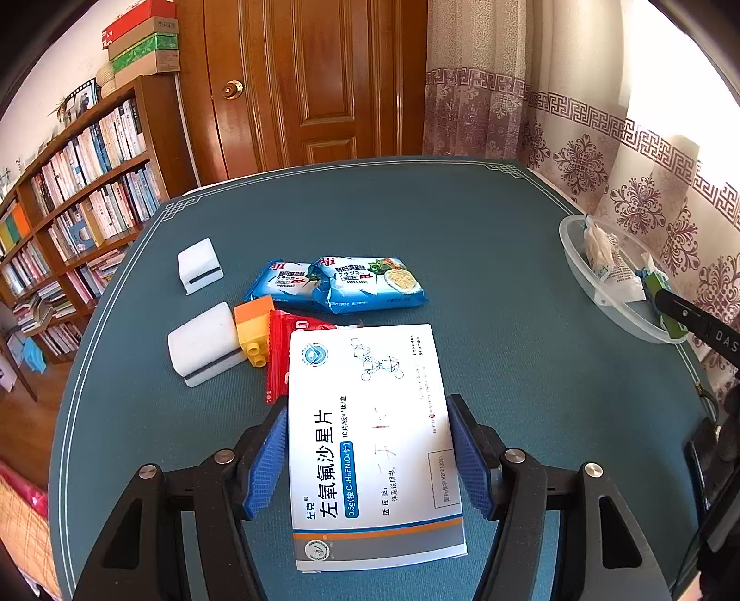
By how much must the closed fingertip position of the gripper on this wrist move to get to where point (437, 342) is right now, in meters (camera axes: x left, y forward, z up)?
(-0.052, 0.090, 0.021)

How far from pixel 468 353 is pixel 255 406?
165 mm

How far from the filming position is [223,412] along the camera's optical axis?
0.595 ft

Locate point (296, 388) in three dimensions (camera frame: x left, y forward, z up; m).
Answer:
(0.030, 0.108, -0.025)

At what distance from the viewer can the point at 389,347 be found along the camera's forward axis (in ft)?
0.393

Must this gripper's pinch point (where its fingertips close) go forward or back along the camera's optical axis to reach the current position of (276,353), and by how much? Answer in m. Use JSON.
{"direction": "forward", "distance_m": 0.044}

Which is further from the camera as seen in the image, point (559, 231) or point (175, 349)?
point (559, 231)

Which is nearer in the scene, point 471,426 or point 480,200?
point 471,426

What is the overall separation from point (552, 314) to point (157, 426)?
1.195ft

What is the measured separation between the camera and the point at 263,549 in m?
0.123

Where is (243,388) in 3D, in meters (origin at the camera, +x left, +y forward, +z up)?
(0.097, 0.195, -0.048)

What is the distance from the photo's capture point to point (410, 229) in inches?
12.62

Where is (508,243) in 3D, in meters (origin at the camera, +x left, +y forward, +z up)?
(-0.165, 0.308, 0.099)

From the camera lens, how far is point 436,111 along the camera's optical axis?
587 millimetres

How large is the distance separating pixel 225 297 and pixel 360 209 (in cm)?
20.5

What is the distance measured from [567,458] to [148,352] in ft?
1.208

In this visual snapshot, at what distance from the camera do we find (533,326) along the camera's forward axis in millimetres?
228

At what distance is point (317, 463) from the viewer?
9.4 cm

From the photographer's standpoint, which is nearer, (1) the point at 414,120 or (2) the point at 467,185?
(2) the point at 467,185

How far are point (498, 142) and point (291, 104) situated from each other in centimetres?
67.4

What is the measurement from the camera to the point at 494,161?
50.4 centimetres

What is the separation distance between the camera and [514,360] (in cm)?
20.7

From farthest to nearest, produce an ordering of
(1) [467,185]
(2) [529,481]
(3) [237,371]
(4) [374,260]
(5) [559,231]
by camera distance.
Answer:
1. (1) [467,185]
2. (5) [559,231]
3. (4) [374,260]
4. (3) [237,371]
5. (2) [529,481]

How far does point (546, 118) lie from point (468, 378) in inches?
23.39

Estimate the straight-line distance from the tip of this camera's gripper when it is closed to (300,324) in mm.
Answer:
83

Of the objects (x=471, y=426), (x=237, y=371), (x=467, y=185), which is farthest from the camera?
(x=467, y=185)

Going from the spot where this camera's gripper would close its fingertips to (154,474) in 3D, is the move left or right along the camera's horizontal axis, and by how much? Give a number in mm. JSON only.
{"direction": "left", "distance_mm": 65}
